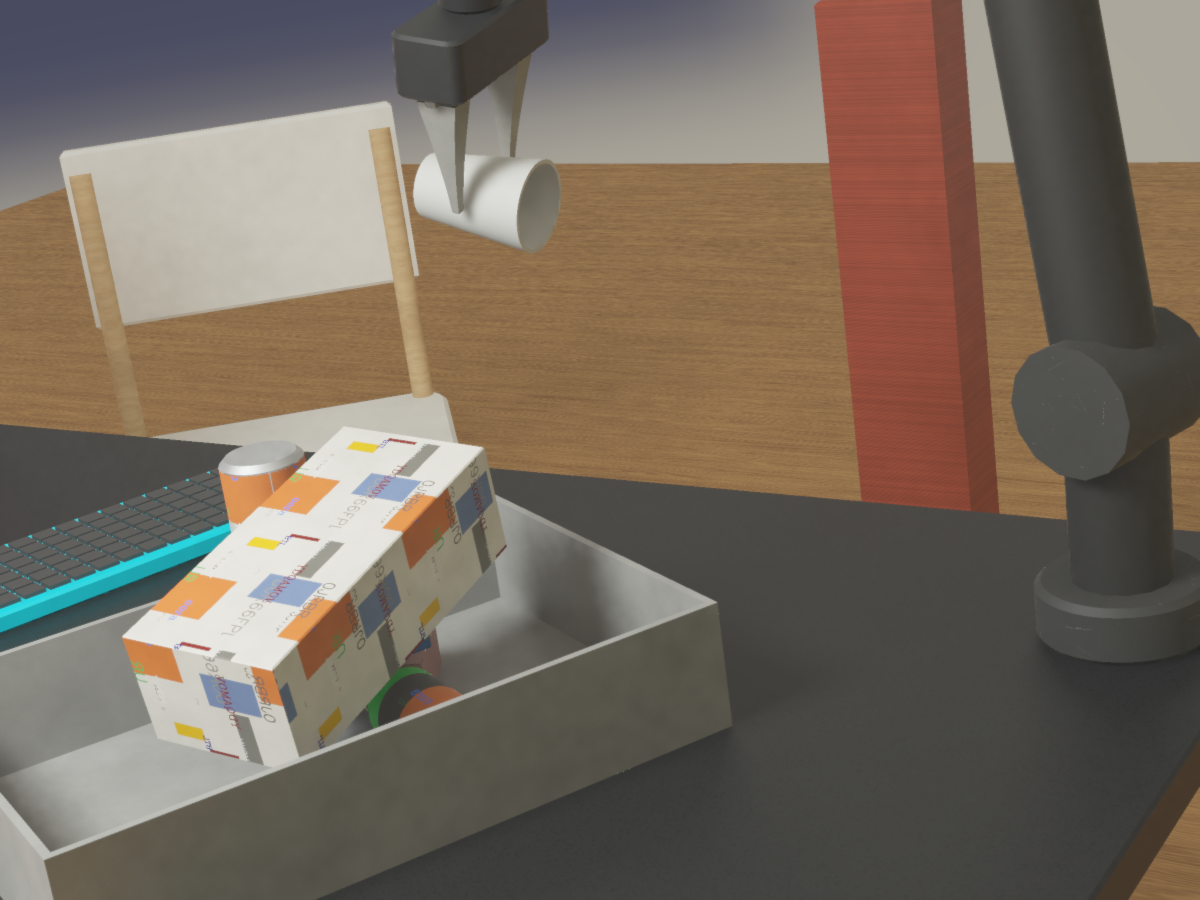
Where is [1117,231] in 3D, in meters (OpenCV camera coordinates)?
(0.276, -0.116, 1.136)

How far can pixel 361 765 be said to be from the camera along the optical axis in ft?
3.483

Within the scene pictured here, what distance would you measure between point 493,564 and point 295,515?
0.244 meters

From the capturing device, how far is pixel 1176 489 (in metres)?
3.395

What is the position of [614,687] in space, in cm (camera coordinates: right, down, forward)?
(0.8, 12.6, 113.4)

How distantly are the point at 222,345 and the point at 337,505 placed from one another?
388.9cm

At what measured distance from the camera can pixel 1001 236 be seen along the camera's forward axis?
4.981 metres

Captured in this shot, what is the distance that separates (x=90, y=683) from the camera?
1.252 meters

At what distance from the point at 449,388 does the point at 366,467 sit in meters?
3.235

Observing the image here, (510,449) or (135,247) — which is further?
(510,449)

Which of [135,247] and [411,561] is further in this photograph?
[135,247]

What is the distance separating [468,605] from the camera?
1.378m

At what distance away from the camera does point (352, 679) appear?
1106 millimetres

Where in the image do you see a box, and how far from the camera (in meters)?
[317,597], 1.090 meters

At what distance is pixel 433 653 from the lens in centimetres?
128.3

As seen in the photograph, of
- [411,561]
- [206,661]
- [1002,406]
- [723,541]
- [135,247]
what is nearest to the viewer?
[206,661]

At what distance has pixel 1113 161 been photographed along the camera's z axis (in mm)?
1132

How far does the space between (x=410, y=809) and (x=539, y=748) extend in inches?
3.05
